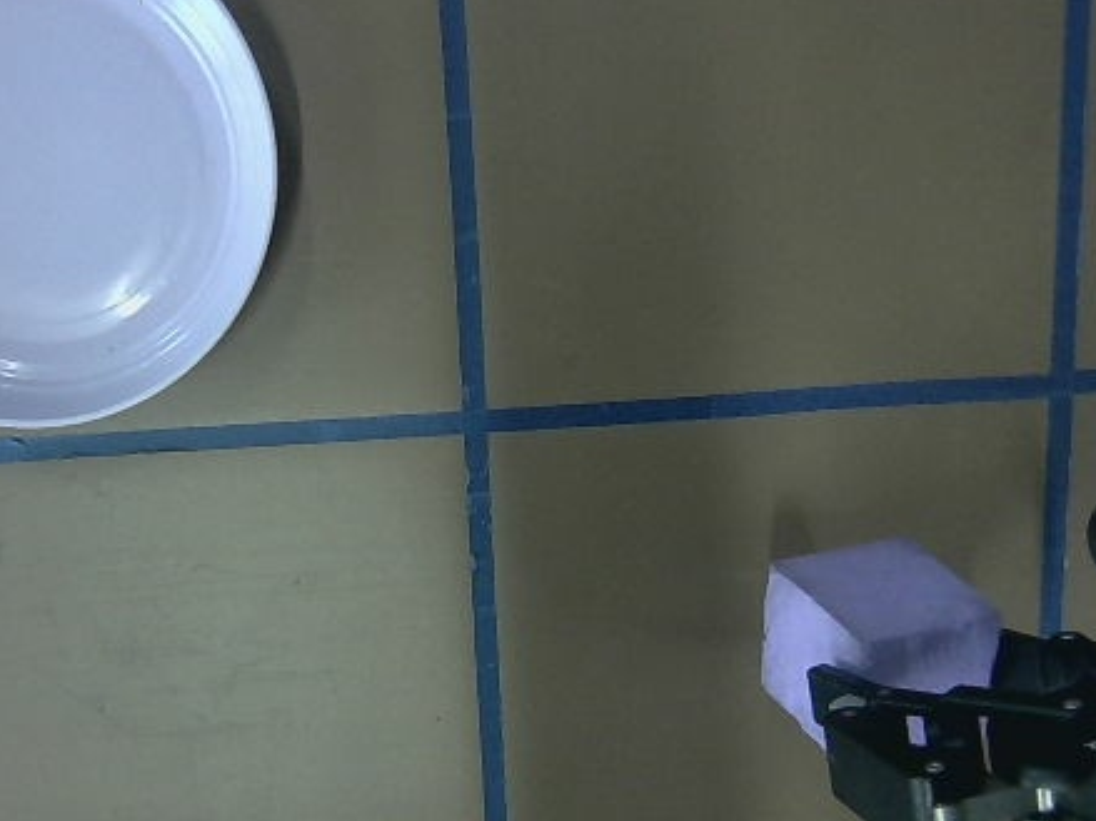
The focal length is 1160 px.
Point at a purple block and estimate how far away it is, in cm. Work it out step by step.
Pixel: (880, 612)
Opposite edges: (762, 665), (973, 588)
Size in the image = √((973 − 762)² + (665 − 588)²) = 225 px
Physical size ≈ 8.3 cm
Distance = focal length × physical size / size in the image = 1160 × 8.3 / 225 = 42.8 cm
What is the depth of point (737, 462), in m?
0.48
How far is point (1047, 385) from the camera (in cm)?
46.9
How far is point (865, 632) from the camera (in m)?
0.39
